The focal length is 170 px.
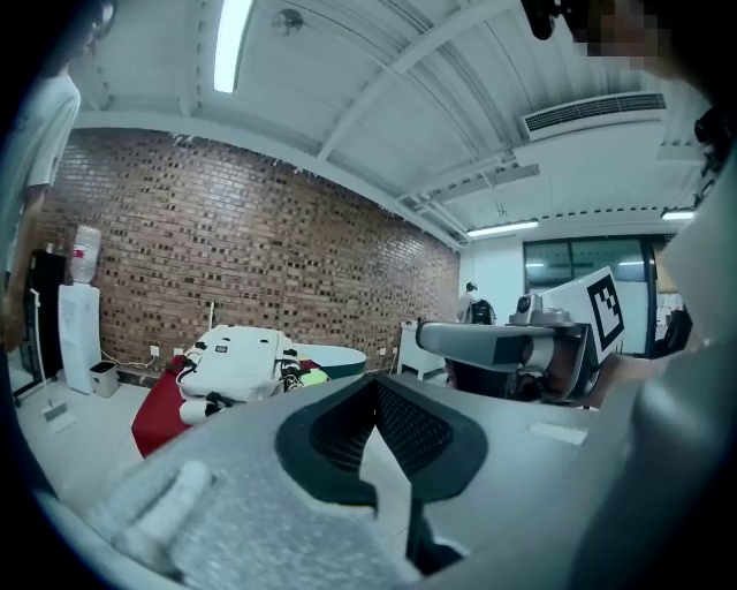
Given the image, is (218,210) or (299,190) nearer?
(218,210)

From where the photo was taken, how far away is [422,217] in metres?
2.77

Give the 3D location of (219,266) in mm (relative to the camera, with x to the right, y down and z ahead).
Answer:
(-1332, -204, 1247)

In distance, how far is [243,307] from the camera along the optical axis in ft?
4.54

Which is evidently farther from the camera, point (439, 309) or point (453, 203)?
point (439, 309)

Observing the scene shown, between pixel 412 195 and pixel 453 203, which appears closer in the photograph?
pixel 412 195

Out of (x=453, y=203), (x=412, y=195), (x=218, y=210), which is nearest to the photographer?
(x=218, y=210)

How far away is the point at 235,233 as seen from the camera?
1.31 meters

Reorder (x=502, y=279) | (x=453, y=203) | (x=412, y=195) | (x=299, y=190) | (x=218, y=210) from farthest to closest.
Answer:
1. (x=502, y=279)
2. (x=453, y=203)
3. (x=412, y=195)
4. (x=299, y=190)
5. (x=218, y=210)

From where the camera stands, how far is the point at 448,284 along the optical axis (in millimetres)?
3358

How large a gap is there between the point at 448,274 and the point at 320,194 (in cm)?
278.0

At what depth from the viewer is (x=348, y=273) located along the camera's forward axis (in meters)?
2.03

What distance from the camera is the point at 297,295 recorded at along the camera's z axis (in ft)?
5.55

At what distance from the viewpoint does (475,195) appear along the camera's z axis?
2195 mm

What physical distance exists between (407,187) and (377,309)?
1.84 meters

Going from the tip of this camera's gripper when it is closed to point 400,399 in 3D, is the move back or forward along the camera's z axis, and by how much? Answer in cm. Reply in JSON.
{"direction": "back", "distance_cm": 3.0}

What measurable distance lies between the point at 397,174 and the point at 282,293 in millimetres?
2095

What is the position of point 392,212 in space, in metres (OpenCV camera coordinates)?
(0.318, -1.138, 2.426)

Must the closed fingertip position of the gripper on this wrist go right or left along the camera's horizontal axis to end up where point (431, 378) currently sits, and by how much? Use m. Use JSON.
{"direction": "right", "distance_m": 0.869}

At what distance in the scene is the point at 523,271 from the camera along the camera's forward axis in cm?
264.2

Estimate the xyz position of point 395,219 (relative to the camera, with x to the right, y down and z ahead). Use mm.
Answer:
(374, -1050, 2475)

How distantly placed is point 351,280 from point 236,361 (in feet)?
5.38

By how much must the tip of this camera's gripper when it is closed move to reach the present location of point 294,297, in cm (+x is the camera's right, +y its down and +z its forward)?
(-77.6, 2.7, 156.1)

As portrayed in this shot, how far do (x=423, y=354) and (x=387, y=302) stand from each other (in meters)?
0.87

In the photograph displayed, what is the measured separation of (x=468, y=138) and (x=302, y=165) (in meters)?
1.81

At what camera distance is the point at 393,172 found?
2.08 metres

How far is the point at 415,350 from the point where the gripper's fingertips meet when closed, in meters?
2.47
